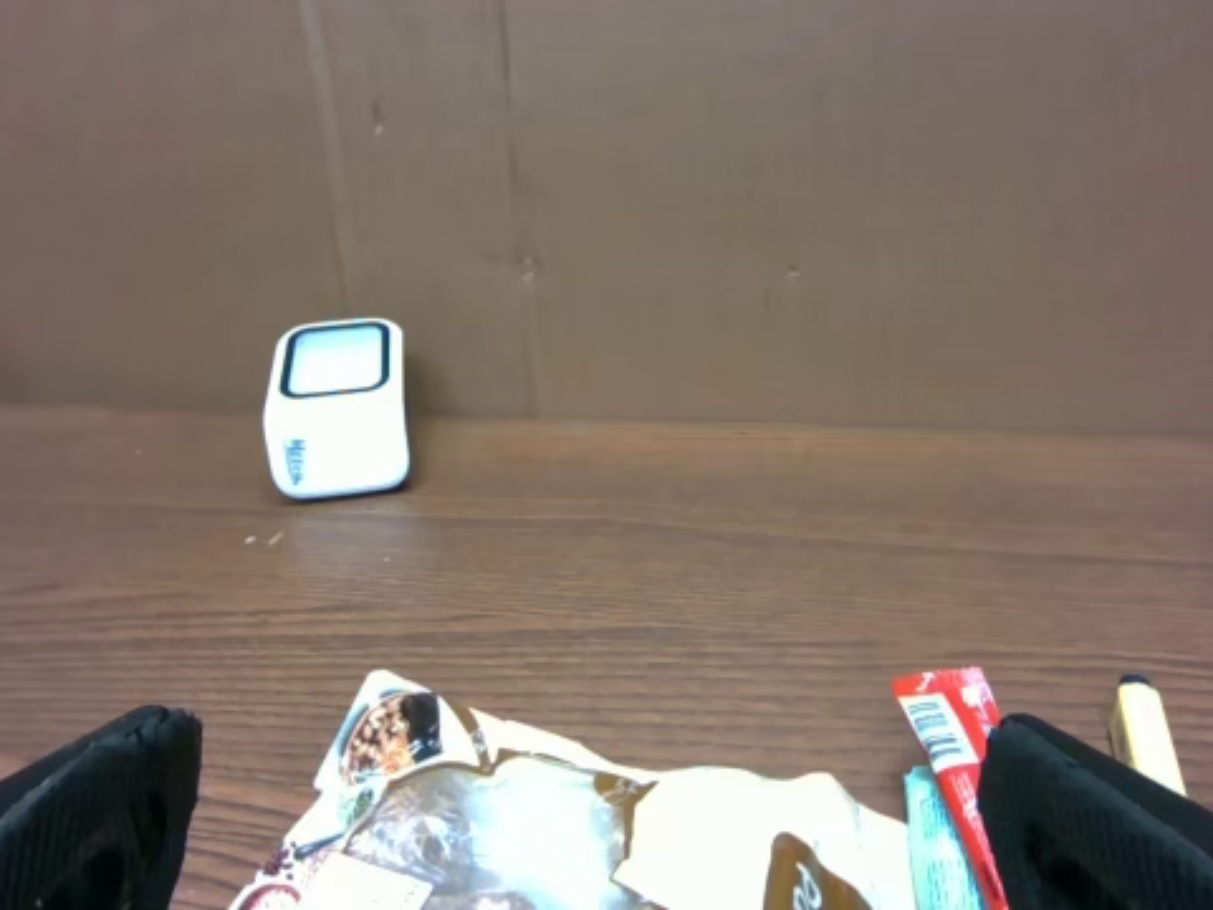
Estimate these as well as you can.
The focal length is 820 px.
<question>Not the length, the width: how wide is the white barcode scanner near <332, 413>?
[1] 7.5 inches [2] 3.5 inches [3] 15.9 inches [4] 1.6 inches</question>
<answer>2</answer>
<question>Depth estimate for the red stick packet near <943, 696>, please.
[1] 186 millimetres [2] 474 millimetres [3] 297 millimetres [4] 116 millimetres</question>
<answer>3</answer>
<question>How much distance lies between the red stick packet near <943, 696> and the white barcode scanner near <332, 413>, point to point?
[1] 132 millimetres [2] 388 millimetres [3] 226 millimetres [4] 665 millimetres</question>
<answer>2</answer>
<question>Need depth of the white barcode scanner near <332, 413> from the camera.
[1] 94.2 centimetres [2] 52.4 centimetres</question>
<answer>2</answer>
